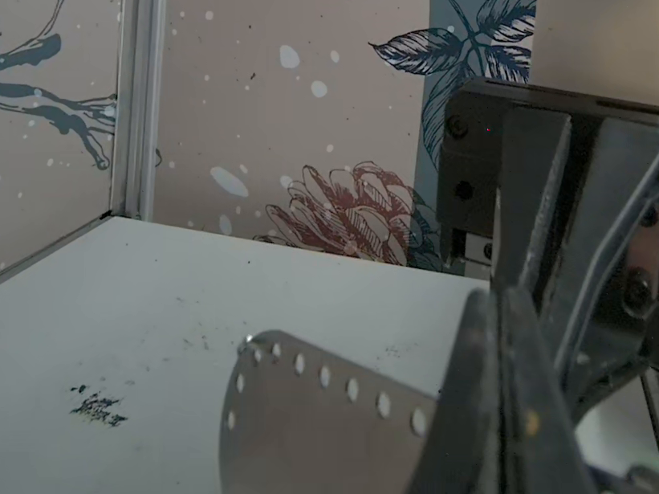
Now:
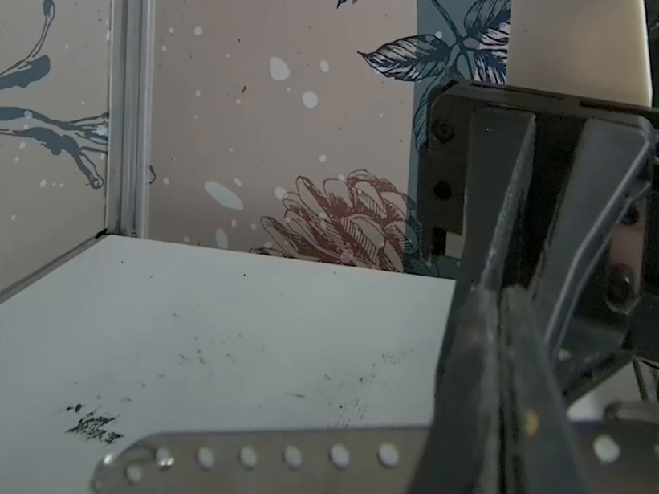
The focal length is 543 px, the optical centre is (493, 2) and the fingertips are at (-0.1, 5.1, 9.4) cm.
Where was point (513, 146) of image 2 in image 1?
[549, 147]
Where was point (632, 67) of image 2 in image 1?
out of view
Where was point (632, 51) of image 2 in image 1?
out of view
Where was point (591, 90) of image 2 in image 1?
[617, 91]
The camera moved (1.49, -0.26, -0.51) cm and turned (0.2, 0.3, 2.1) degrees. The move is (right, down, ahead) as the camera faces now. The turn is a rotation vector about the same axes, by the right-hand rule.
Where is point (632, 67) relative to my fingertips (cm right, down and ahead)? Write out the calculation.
Match in image 1: out of view, so can't triangulate
Depth by eye ≈ 17.2 cm
Right of the camera = (x - centre x) * depth / focal length = (632 - 493) * 17.2 / 543 = 4.4 cm
Down from the camera = (y - centre y) * depth / focal length = (67 - 2) * 17.2 / 543 = 2.1 cm
Offset = (right, down, depth) - fingertips = (4.4, 2.1, 17.2) - (-0.1, 5.1, 9.4) = (4.5, -3.0, 7.8) cm
Would the fingertips close on that exact spot? no
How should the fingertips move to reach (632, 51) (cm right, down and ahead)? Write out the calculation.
Match in image 1: out of view, so can't triangulate
Depth by eye ≈ 16.9 cm
Right of the camera = (x - centre x) * depth / focal length = (632 - 493) * 16.9 / 543 = 4.3 cm
Down from the camera = (y - centre y) * depth / focal length = (51 - 2) * 16.9 / 543 = 1.5 cm
Offset = (right, down, depth) - fingertips = (4.3, 1.5, 16.9) - (-0.1, 5.1, 9.4) = (4.4, -3.6, 7.5) cm
Would the fingertips close on that exact spot? no
